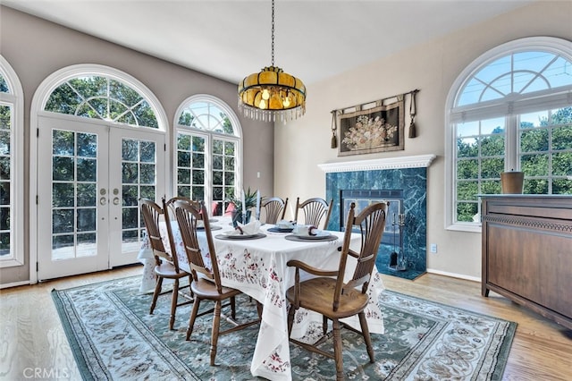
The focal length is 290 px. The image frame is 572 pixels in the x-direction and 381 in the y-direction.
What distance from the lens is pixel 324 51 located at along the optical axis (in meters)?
4.06

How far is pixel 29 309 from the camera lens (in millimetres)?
2555

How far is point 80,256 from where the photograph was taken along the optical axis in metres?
3.65

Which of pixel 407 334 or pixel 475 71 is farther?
pixel 475 71

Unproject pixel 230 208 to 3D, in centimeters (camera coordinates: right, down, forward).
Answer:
(-53, 17, 277)

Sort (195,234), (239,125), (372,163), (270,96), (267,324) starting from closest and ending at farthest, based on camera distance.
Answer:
(267,324), (195,234), (270,96), (372,163), (239,125)

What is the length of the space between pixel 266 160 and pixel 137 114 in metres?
2.49

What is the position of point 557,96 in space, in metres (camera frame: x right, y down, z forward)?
(2.78, -0.96, 2.98)

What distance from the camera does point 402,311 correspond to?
8.25ft

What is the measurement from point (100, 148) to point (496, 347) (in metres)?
4.50

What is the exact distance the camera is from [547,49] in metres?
3.00

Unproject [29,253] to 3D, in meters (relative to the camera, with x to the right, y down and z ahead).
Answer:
(-2.89, 0.71, 3.29)

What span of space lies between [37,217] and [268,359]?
10.9 feet

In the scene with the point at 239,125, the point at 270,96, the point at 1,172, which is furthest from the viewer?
the point at 239,125

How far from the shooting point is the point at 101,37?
147 inches

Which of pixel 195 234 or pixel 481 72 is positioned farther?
pixel 481 72

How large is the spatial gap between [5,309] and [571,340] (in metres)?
4.49

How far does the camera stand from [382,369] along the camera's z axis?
1690 millimetres

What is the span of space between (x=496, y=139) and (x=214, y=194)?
4.12m

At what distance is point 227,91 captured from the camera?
523cm

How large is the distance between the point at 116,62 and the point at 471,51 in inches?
178

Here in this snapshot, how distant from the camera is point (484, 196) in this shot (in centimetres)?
284

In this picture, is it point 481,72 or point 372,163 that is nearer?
point 481,72
